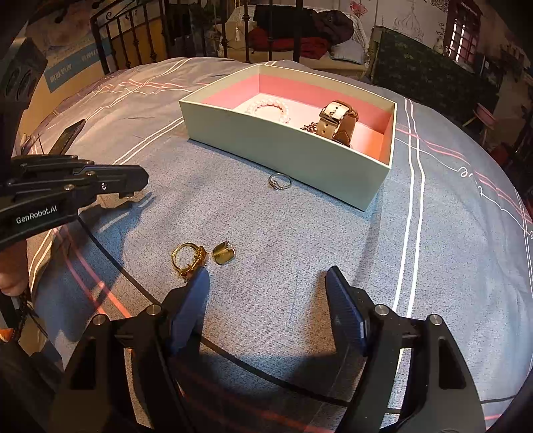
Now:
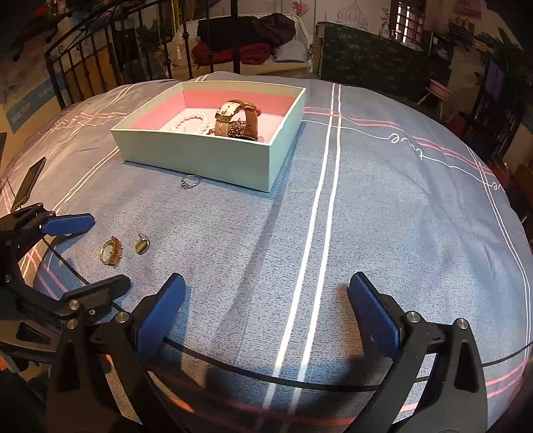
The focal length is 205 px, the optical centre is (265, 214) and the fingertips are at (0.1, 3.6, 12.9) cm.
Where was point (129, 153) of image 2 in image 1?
[198, 131]
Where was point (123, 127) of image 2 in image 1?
[194, 100]
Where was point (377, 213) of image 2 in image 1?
[451, 250]
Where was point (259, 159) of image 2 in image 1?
[369, 176]
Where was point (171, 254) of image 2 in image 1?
[264, 270]
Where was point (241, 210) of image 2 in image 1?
[341, 228]
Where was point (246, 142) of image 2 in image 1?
[357, 153]
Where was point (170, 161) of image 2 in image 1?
[254, 152]
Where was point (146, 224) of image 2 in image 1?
[226, 225]
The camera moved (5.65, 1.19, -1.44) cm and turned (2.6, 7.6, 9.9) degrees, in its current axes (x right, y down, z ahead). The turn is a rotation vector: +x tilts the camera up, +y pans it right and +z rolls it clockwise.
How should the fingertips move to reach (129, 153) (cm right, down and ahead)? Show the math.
Same point in image 1: (198, 131)
Lens distortion: too large to triangulate
Depth by eye ~ 19.7 cm
Right of the camera ~ -16.2 cm
Down from the camera ~ -7.3 cm
Offset = (right, down, depth) - fingertips = (-16.2, -7.3, 19.7) - (0.1, 3.6, 12.9) = (-16.3, -10.9, 6.8) cm
Between the fingers? no
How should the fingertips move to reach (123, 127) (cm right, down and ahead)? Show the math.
Same point in image 1: (194, 100)
Lens distortion: too large to triangulate
Depth by eye ~ 19.1 cm
Right of the camera ~ -17.5 cm
Down from the camera ~ -10.7 cm
Offset = (right, down, depth) - fingertips = (-17.5, -10.7, 19.1) - (0.1, 3.6, 12.9) = (-17.6, -14.3, 6.2) cm
Between the fingers? no
